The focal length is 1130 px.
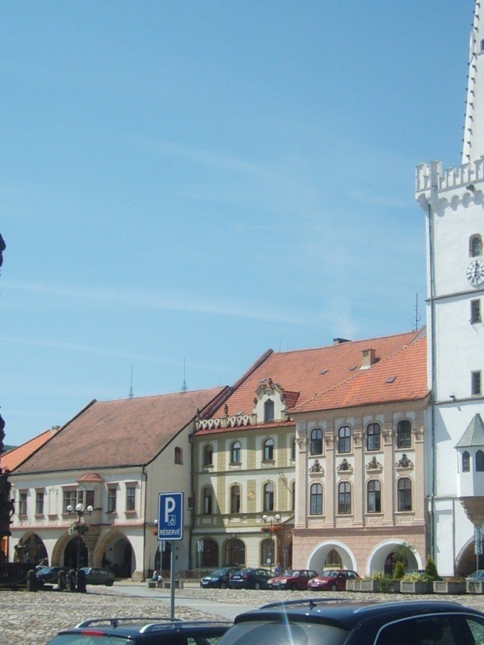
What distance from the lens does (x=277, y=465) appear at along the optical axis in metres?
72.4

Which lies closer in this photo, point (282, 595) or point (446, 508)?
point (282, 595)

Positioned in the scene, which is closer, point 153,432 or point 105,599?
point 105,599

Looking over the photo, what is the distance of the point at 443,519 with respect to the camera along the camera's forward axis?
60.5m

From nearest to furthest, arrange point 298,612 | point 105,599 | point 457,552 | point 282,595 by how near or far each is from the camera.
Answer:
point 298,612
point 105,599
point 282,595
point 457,552

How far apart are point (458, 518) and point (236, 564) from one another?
61.5ft

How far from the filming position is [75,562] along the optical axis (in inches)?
3086

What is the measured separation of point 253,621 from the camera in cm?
1010

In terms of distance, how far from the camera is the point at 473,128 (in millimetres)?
65052

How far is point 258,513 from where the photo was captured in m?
72.4

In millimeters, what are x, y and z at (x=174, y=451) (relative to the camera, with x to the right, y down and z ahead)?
(-4552, 8794, 76674)

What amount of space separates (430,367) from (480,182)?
10681mm

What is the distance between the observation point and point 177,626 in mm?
11809

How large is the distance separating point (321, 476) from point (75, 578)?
2501 centimetres

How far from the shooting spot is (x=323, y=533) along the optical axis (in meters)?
65.7

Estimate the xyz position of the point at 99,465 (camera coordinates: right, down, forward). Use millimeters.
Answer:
(-9791, 9888, 77830)

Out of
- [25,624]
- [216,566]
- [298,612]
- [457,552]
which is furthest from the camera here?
[216,566]

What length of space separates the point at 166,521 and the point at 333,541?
4905 centimetres

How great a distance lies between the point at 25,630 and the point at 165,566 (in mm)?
50278

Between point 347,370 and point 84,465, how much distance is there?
2004cm

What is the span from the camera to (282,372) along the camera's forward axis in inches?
3072

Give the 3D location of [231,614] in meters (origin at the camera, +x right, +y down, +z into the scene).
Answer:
(-0.28, 7.86, 30.23)

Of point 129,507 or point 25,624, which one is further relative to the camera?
point 129,507
